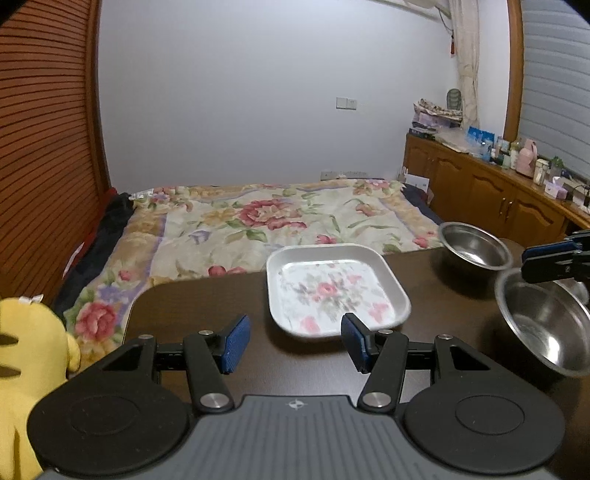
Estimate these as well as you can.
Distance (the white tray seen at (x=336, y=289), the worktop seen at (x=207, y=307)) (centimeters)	15
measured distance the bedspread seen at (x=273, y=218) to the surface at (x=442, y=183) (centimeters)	138
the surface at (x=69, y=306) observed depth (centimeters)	50
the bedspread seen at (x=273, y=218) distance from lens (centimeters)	106
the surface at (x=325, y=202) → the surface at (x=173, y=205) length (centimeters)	67
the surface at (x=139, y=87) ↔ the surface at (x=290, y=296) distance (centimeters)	197
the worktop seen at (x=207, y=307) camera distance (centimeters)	29
